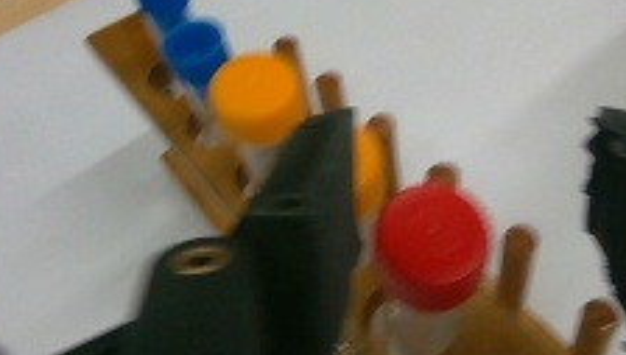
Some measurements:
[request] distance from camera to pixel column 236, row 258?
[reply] It's roughly 2.9 in from the lens.
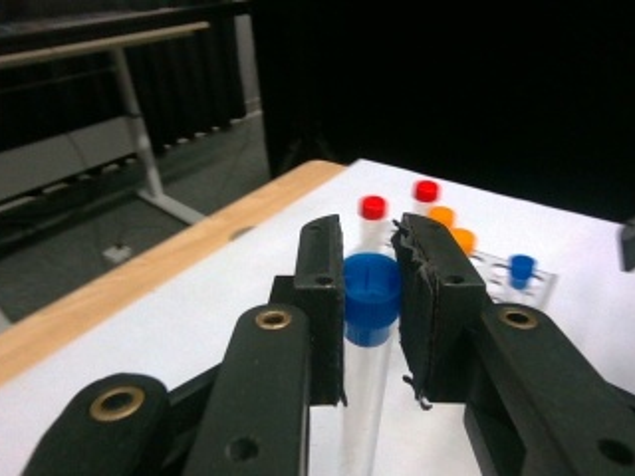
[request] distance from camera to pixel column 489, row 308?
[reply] It's roughly 2.9 in from the lens.
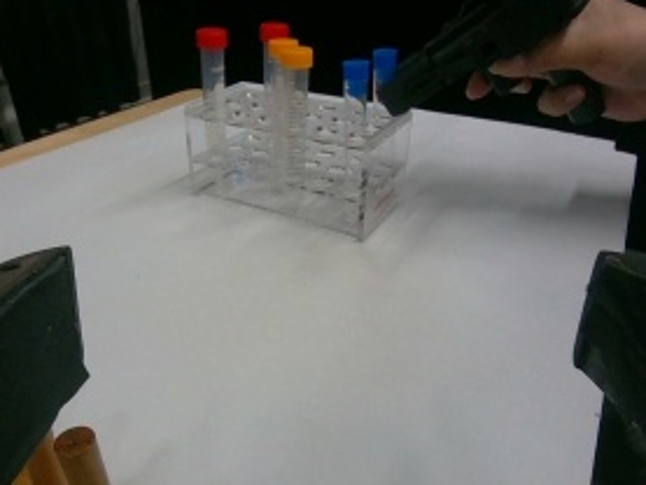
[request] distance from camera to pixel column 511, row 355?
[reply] It's roughly 10.5 in from the lens.
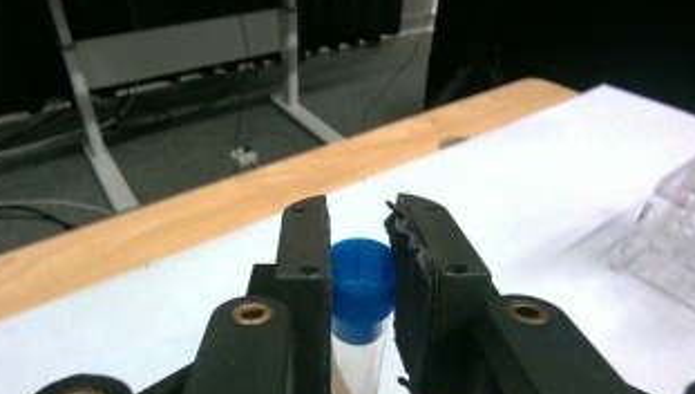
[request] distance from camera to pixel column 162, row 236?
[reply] It's roughly 15.4 in from the lens.
